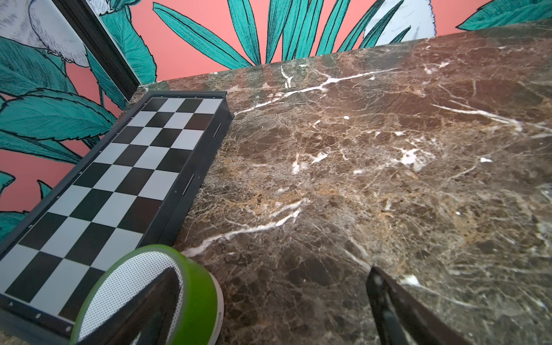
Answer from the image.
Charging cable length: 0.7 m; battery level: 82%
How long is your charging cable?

My charging cable is 0.7 m long.

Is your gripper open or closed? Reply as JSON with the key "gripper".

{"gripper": "open"}

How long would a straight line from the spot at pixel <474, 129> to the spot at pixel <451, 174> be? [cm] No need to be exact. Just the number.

7

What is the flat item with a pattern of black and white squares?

It is a chessboard, which looks folded into a case.

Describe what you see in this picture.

A folded chessboard and a round green object with a white mesh face sit on a brown marbled surface, in front of a pink wall with teal leaves, with dark gripper fingers at the bottom edge.

